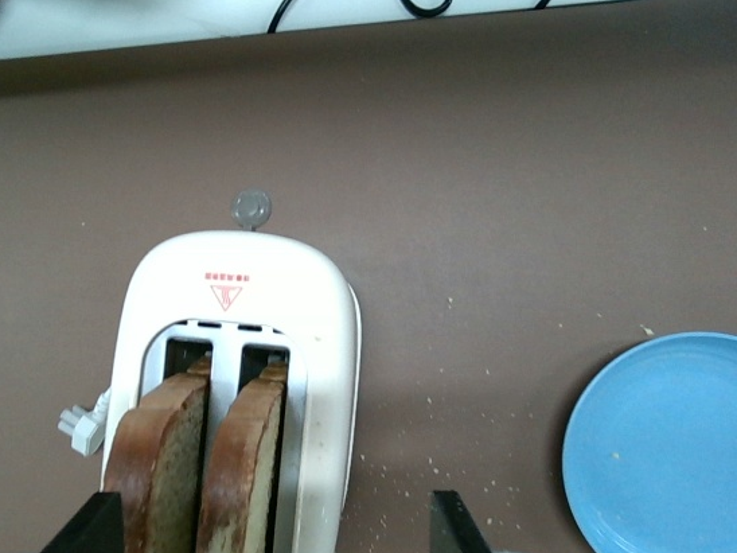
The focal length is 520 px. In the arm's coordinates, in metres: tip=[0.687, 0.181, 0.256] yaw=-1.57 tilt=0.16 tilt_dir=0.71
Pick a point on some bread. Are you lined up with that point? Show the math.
Bread: at (240, 476)
Going straight down, the gripper lands at: (312, 433)
Error right in the picture ≈ -0.021 m
Error up in the picture ≈ -0.003 m
Picture right, in the arm's axes = (cos(yaw), sin(yaw)) = (cos(-1.57), sin(-1.57)) = (0.001, -1.000)
Picture up, in the arm's axes = (-sin(yaw), cos(yaw)) = (1.000, 0.001)
Move = error right × picture right + error up × picture up = -0.021 × (0.001, -1.000) + (-0.003) × (1.000, 0.001) = (-0.003, 0.021) m
New position = tip + move = (0.687, 0.181) + (-0.003, 0.021) = (0.684, 0.202) m
Length of the move = √((-0.003)² + 0.021²) = 0.021 m
Lined up (within 0.02 m)? 0.021 ≥ 0.02, so no
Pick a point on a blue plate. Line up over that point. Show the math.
Blue plate: at (651, 429)
Going straight down, the gripper lands at: (312, 433)
Error right in the picture ≈ 0.244 m
Error up in the picture ≈ -0.031 m
Picture right, in the arm's axes = (cos(yaw), sin(yaw)) = (cos(-1.57), sin(-1.57)) = (0.001, -1.000)
Picture up, in the arm's axes = (-sin(yaw), cos(yaw)) = (1.000, 0.001)
Move = error right × picture right + error up × picture up = 0.244 × (0.001, -1.000) + (-0.031) × (1.000, 0.001) = (-0.031, -0.244) m
New position = tip + move = (0.687, 0.181) + (-0.031, -0.244) = (0.656, -0.063) m
Length of the move = √((-0.031)² + (-0.244)²) = 0.246 m
Lined up before moving (within 0.02 m)? 0.246 ≥ 0.02, so no
